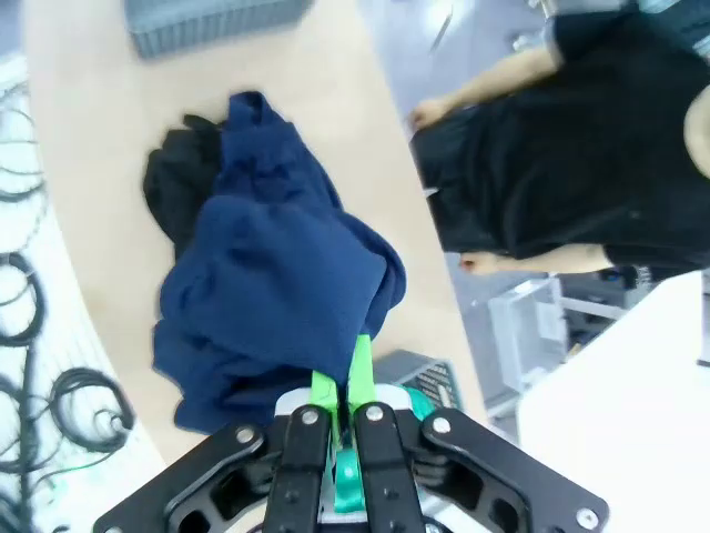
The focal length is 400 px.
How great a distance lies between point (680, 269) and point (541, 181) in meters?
0.298

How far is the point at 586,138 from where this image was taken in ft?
1.781

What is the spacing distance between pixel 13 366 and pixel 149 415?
1.118 ft

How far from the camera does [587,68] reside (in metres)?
0.512

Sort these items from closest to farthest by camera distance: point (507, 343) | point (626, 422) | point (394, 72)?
point (626, 422), point (394, 72), point (507, 343)

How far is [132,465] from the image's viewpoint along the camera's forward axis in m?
0.672

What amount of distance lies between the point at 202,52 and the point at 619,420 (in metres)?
1.436

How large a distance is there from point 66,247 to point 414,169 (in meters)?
0.590

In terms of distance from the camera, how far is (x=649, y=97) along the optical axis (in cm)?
43.5

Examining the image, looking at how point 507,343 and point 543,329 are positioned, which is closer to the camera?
point 507,343

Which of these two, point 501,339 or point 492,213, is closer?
point 492,213

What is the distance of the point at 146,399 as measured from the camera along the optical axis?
1.810ft

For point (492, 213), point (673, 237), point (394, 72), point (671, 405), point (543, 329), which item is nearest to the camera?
point (673, 237)

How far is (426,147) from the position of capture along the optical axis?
2.831ft

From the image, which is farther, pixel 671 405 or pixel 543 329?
pixel 543 329

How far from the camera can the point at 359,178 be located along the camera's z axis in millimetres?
658

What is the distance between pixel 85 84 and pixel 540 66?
0.780 meters

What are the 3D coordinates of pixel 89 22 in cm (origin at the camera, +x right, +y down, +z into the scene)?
(-43.8, -41.9, 46.6)

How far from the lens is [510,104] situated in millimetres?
676

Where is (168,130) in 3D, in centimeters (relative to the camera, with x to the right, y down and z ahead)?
(-28.1, -22.0, 54.0)

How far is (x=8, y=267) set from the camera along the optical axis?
552 millimetres

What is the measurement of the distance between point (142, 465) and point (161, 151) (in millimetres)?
608

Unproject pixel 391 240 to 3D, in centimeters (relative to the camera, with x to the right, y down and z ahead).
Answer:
(6.3, -6.1, 68.7)
